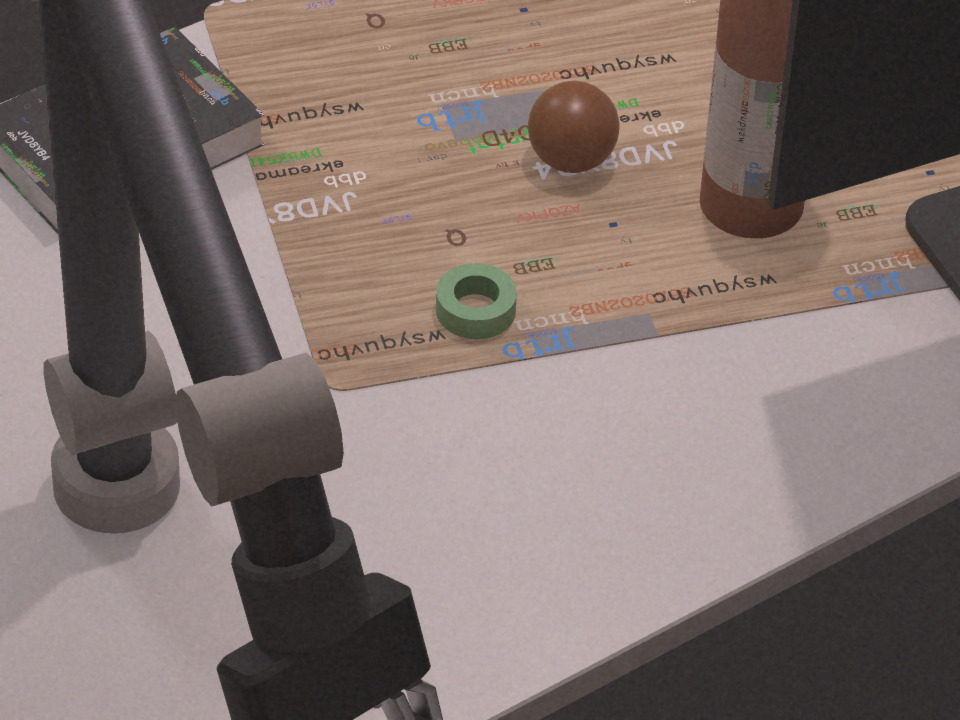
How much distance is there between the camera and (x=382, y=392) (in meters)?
2.419

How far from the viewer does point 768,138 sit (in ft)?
8.077

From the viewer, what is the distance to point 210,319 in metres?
1.850

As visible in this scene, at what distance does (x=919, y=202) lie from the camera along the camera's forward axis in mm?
2549

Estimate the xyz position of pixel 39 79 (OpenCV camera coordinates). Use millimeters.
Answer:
(-452, -288, 3616)

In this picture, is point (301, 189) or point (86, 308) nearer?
point (86, 308)

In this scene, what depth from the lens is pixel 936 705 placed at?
3087 mm

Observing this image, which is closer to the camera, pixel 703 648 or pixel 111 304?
pixel 111 304

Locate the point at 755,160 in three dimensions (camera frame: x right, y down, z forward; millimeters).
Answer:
(194, -140, 2478)

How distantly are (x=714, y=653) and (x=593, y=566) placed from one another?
824 mm

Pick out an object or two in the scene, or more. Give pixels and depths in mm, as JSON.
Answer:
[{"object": "ball", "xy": [573, 126], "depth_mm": 2526}]

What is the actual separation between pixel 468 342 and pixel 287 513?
62.8 centimetres

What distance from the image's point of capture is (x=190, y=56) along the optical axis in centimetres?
260.4

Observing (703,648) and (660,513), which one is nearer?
(660,513)

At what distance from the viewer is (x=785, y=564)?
232.3 centimetres

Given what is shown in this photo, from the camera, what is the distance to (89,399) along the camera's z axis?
2.245 metres

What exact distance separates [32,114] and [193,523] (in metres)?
0.388

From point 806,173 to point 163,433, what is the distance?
18.13 inches
